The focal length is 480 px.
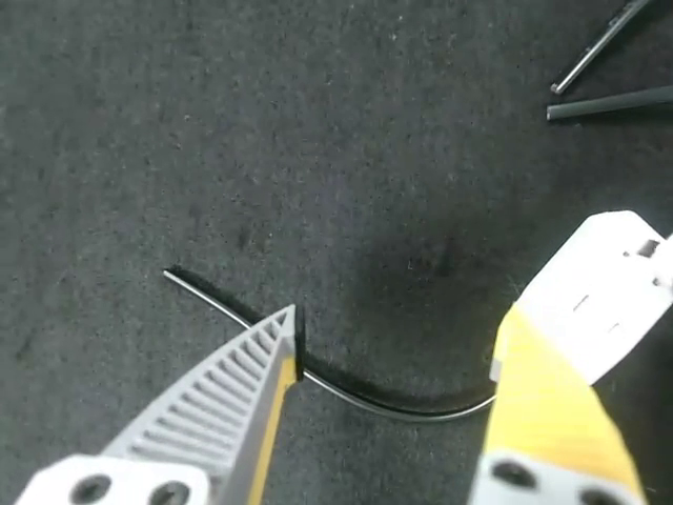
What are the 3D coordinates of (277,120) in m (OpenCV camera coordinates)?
(-0.016, -0.041, 0.156)

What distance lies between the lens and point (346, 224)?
15.7cm

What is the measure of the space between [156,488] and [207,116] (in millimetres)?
118

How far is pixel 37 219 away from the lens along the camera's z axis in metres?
0.160

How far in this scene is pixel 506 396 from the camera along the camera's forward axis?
8.4 centimetres

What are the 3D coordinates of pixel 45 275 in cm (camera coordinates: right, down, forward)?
(-9.4, 1.0, 16.1)

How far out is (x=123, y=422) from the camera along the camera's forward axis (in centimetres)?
16.2

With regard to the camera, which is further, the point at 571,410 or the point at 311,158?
the point at 311,158

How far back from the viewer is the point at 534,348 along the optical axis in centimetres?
9.8

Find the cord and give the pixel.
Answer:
(342, 394)

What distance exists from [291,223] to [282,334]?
0.053 metres

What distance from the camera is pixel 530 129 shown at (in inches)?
6.06

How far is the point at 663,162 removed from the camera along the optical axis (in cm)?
15.3

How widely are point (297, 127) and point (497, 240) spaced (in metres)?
0.075

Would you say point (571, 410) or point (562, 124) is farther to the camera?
point (562, 124)

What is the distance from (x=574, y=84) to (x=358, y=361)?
0.113 metres

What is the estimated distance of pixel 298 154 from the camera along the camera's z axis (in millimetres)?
157

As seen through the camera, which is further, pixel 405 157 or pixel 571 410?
pixel 405 157
